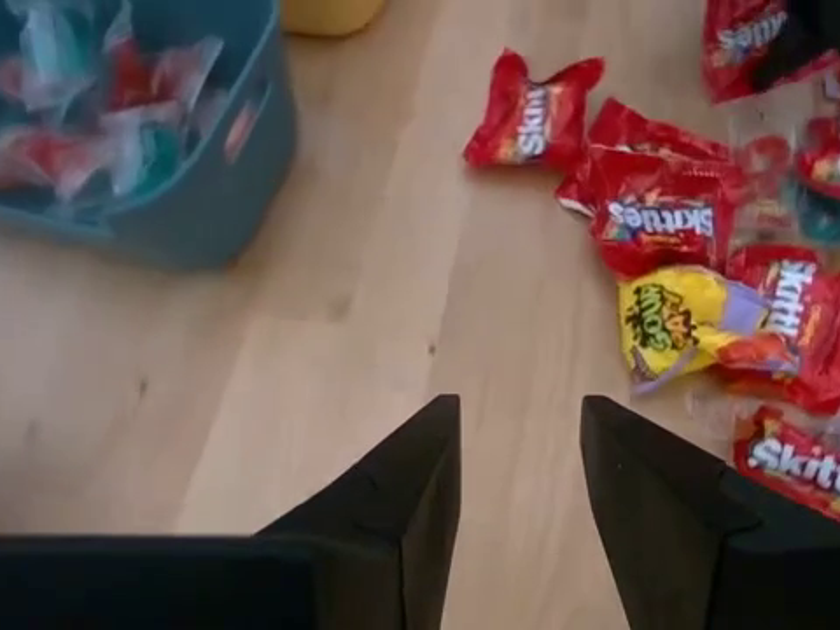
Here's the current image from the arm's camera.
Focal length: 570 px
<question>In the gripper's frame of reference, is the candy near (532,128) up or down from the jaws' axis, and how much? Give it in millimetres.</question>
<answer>up: 49 millimetres</answer>
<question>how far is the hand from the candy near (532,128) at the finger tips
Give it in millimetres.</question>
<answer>about 229 millimetres</answer>
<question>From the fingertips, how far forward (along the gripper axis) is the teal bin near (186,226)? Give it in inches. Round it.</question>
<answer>about 6 inches</answer>
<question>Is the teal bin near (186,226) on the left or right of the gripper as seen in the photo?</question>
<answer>left</answer>
